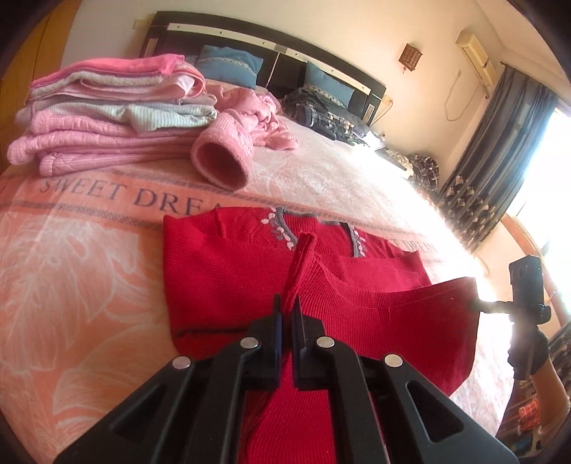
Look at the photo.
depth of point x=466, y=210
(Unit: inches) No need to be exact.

Approx. 76 in

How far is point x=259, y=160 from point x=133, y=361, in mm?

Approx. 494 mm

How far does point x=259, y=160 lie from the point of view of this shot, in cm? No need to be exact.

Approx. 52 cm

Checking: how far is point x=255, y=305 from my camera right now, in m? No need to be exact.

Approx. 0.23 m

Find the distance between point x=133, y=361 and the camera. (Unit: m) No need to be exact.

Approx. 0.14 m

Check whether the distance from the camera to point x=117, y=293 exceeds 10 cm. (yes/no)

Yes

